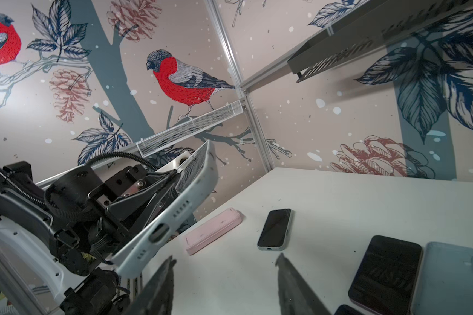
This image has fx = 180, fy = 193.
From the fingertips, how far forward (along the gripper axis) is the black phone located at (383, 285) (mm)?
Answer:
121 mm.
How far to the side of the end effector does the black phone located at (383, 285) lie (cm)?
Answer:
25.0 cm right.
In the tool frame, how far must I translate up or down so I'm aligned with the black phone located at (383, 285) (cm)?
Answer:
20.8 cm down.
